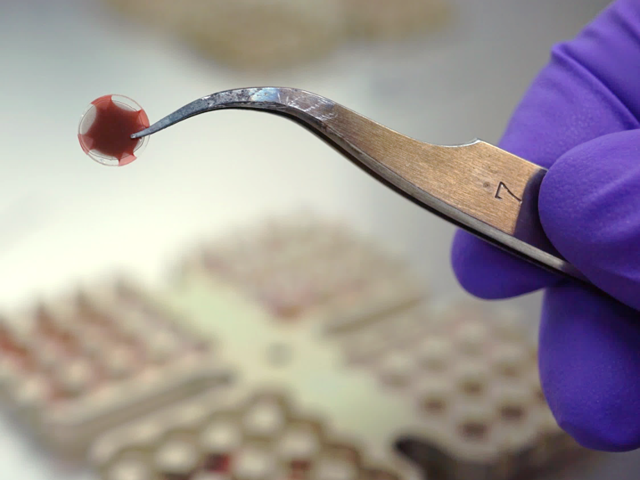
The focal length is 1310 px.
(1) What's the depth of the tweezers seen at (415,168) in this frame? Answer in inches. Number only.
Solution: 6.1
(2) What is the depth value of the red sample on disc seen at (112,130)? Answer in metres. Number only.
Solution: 0.154
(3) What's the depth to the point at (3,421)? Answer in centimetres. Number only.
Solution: 21.7
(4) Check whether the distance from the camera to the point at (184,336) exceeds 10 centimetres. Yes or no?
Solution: Yes
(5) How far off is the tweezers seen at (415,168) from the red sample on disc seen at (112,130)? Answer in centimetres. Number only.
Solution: 3.6
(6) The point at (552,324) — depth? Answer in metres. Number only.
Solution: 0.183
